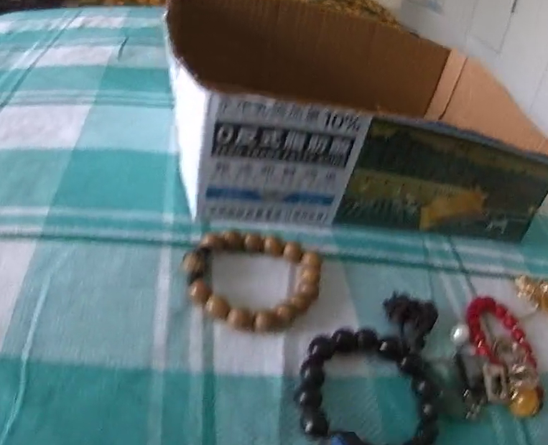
Operator: Distance between point (x=240, y=121) and point (x=108, y=223) please
(A) 3cm (B) 5cm (C) 9cm
Robot: C
Operator: What is the depth value of point (x=32, y=206)?
(A) 23cm (B) 11cm (C) 51cm
Robot: A
Operator: Report the point-to-point distance between point (x=179, y=198) and point (x=6, y=338).
(A) 13cm (B) 33cm (C) 9cm (D) 21cm
Robot: A
Operator: depth from camera for point (x=108, y=223)
(A) 23cm (B) 8cm (C) 13cm
Robot: A
Operator: Give me the depth of point (x=6, y=338).
(A) 16cm (B) 8cm (C) 33cm
Robot: A
Operator: Checking: how far is point (x=51, y=296) from my camera right now?
(A) 5cm (B) 19cm (C) 9cm
Robot: B
Operator: What distance separates point (x=34, y=82) from the camera?
(A) 12cm (B) 37cm (C) 21cm
Robot: B
Operator: Please give distance of point (x=34, y=82) from point (x=32, y=206).
(A) 29cm (B) 20cm (C) 14cm (D) 10cm
Robot: B
